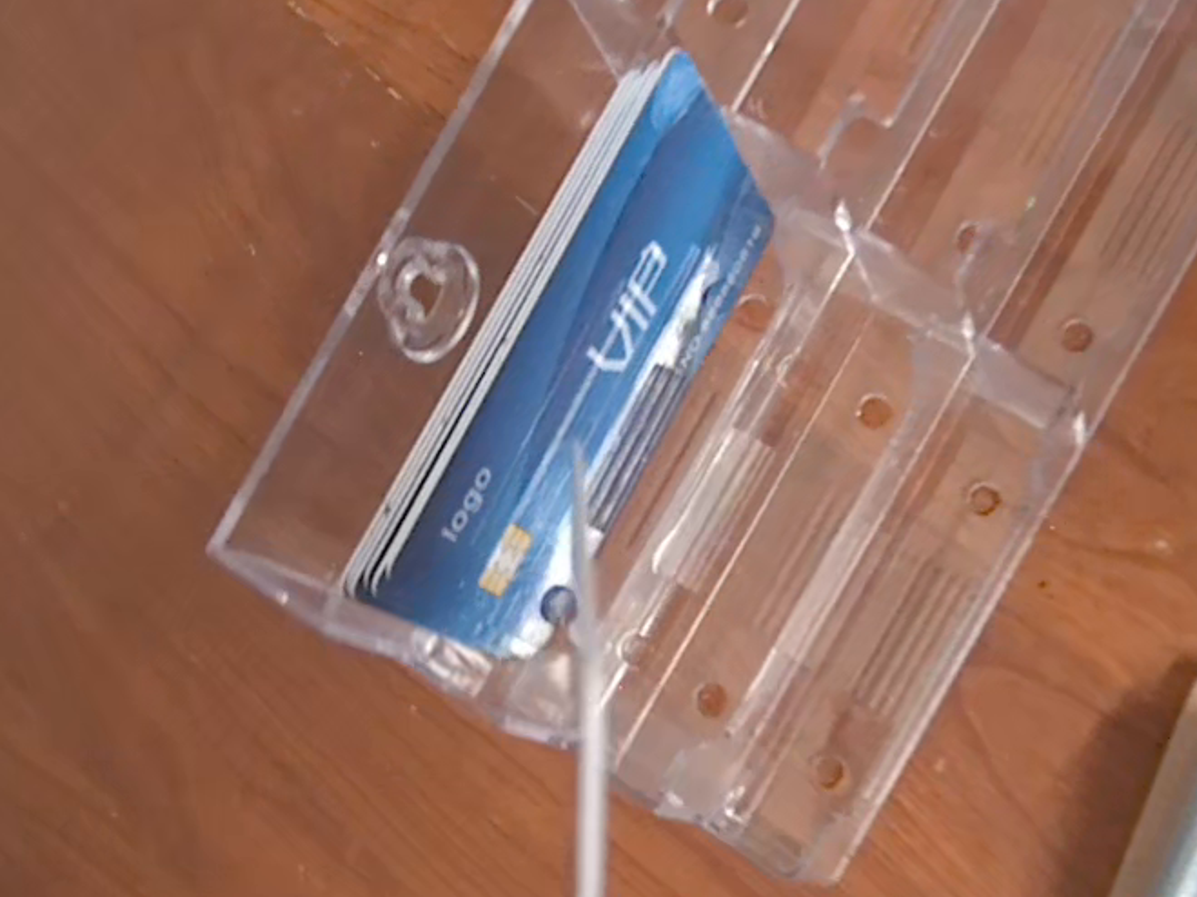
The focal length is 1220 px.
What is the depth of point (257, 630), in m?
0.302
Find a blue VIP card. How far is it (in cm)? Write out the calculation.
Location: (658, 224)
Opposite edges: (432, 626), (720, 113)
Size in pixels = √((720 - 432)² + (626 - 113)²) = 588 px
Real size ≈ 9.6 cm
Distance = focal length × real size / size in pixels = 1220 × 9.6 / 588 = 19.9 cm
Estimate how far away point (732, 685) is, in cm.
26.7
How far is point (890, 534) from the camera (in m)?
0.262
